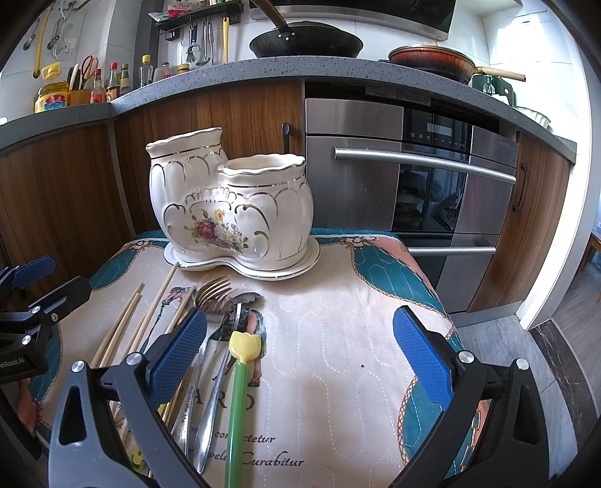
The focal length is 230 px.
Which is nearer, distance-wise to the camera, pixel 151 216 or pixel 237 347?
pixel 237 347

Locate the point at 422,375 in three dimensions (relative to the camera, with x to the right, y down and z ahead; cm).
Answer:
(5.0, 5.2, 7.2)

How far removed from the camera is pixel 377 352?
0.509 ft

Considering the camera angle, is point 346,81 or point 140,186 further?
point 140,186

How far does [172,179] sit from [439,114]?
0.520 metres

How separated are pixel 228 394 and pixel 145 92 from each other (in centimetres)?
54.5

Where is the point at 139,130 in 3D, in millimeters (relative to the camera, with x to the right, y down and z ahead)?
(-367, -268, 393)

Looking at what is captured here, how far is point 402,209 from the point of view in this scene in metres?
0.486

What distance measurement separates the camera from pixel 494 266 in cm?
55.5

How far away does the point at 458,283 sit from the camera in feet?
1.935

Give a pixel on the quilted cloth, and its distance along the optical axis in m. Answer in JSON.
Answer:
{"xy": [338, 338], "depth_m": 0.171}

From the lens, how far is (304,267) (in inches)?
8.73

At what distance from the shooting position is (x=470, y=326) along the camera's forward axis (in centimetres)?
71.2

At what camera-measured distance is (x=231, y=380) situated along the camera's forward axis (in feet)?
0.457

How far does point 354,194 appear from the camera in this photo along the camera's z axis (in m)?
0.473

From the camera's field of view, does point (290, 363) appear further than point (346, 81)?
No

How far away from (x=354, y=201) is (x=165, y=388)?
1.559 ft

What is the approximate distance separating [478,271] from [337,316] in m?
0.657
